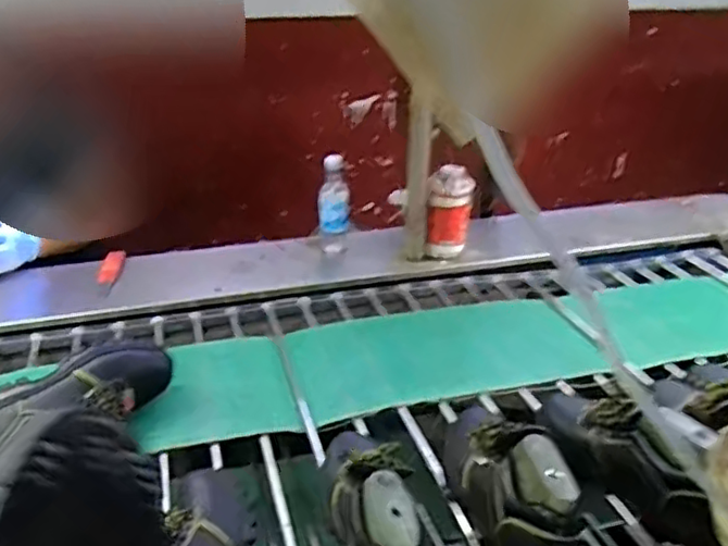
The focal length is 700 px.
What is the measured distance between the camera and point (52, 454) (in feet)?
1.157

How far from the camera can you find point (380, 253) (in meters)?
1.590

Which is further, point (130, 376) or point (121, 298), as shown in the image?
point (121, 298)

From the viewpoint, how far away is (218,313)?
4.743 feet

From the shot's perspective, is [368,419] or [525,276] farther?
[525,276]

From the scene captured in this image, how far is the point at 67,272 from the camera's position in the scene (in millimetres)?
1539

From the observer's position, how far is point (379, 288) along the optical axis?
1545 mm

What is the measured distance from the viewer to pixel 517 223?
5.527 ft

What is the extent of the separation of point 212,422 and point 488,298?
2.386 feet

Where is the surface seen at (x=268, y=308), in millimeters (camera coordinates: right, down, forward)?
(-199, 74, 1459)

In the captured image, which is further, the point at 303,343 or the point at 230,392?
the point at 303,343

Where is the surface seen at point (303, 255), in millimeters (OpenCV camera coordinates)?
(-140, -42, 1622)

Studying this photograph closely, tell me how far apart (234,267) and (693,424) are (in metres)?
1.038

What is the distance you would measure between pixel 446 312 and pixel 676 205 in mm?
876

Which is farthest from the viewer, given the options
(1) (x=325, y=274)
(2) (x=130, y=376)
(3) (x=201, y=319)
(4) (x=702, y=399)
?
(1) (x=325, y=274)

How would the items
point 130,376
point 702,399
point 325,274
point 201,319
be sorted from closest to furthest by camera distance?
point 702,399
point 130,376
point 201,319
point 325,274

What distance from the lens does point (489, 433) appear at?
2.862ft

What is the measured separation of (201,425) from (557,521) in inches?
21.96

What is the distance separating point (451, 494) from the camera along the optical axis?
91.1 centimetres

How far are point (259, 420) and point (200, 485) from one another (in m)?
0.269

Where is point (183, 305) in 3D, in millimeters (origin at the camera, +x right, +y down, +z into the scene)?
(-370, 66, 1426)

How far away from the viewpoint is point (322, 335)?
1.317 metres

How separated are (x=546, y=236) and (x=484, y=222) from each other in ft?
0.586
